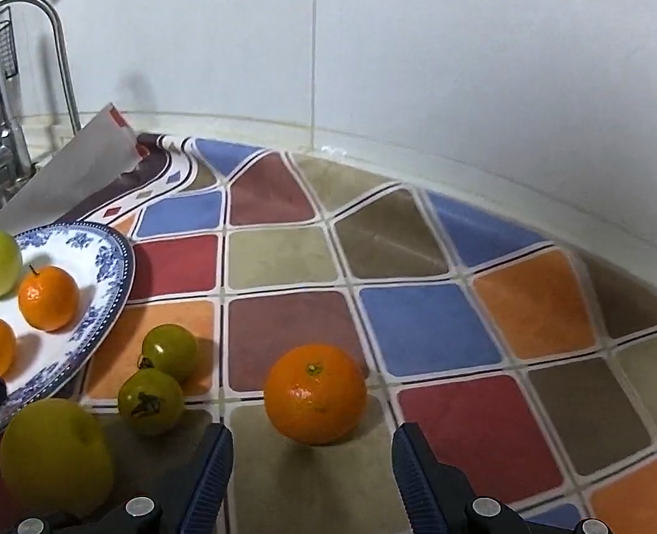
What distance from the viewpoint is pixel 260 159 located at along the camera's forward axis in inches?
12.09

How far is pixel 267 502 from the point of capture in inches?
5.13

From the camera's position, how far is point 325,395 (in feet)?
0.46

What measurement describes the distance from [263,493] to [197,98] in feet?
1.16

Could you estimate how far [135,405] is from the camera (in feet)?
0.45

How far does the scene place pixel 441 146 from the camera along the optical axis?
0.26 metres

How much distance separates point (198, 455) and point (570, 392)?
0.19 meters

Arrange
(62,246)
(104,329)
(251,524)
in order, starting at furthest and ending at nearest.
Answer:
(62,246) > (104,329) > (251,524)

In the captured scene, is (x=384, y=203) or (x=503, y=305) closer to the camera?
(x=503, y=305)

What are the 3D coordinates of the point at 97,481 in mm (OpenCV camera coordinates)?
(-82, 73, 104)

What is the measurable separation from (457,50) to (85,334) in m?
0.28

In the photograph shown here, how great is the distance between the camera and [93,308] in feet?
0.66

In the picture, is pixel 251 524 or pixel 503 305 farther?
pixel 503 305

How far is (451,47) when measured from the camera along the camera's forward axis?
0.22 metres

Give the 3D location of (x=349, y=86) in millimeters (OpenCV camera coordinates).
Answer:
(17, -136, 270)

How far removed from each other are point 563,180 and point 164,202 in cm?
31.9

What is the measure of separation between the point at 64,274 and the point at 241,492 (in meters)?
0.16

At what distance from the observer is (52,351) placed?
0.582ft

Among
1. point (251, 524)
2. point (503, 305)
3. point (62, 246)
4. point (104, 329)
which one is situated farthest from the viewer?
point (62, 246)

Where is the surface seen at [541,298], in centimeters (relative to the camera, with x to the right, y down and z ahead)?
(13.5, 1.6, 22.0)

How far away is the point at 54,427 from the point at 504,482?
7.15 inches

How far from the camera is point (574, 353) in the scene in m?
0.20

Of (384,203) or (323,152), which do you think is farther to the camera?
(323,152)
